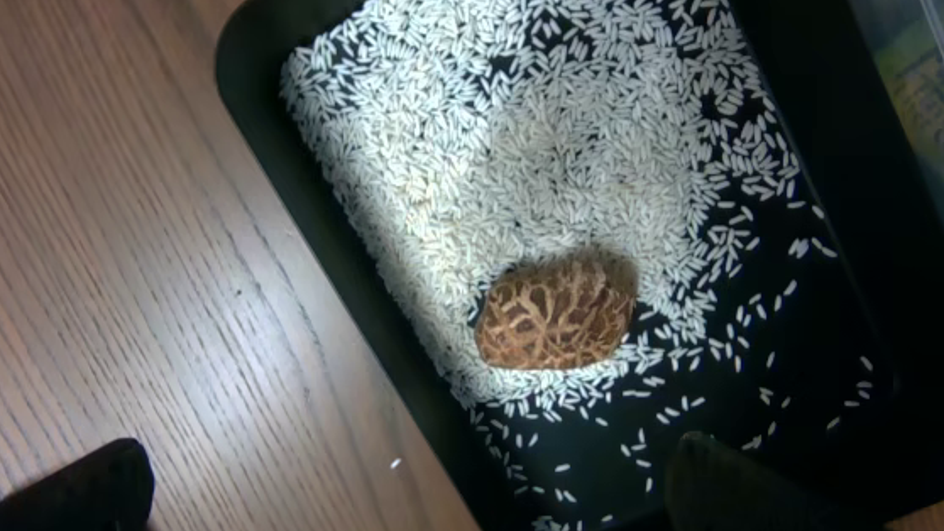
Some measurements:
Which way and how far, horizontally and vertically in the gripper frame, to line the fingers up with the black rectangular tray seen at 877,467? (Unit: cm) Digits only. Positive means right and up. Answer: 19.2, -9.8
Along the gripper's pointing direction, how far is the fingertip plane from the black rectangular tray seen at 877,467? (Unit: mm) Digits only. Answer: 95
